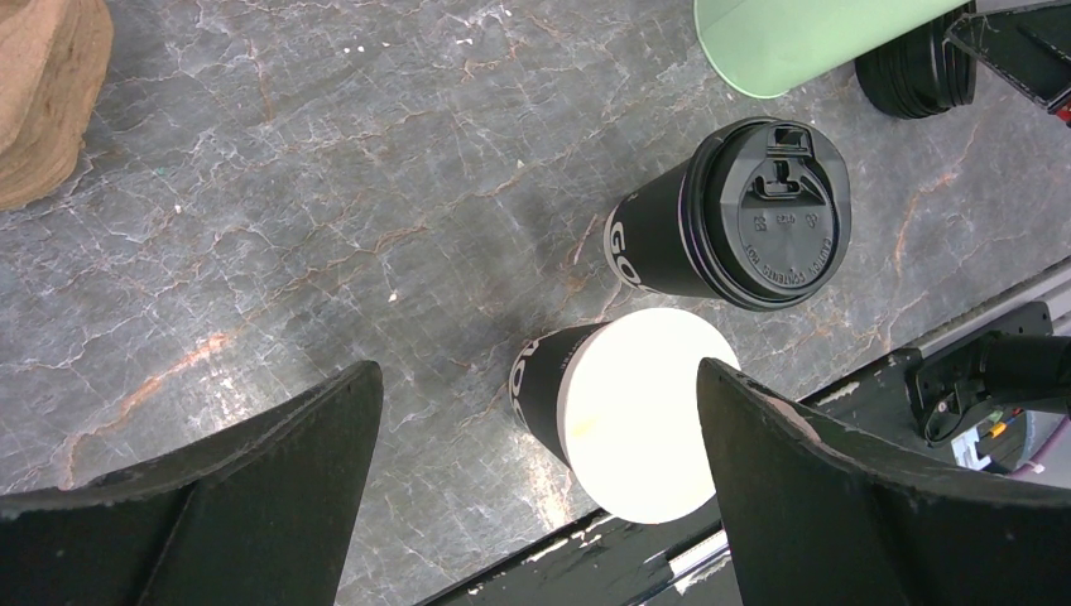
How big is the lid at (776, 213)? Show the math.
True size ≈ 7.9 cm
Opposite edges: (776, 121), (776, 302)
Apparent size = 302 − 121 = 181 px
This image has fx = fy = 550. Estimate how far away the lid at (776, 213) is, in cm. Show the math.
Distance from the camera = focal length × true size ÷ apparent size = 550 × 7.9 ÷ 181 = 24.0 cm
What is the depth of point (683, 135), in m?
0.365
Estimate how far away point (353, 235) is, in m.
0.284
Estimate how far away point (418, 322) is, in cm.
29.6
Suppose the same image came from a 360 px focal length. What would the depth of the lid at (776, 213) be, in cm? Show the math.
Distance from the camera = focal length × true size ÷ apparent size = 360 × 7.9 ÷ 181 = 15.7 cm
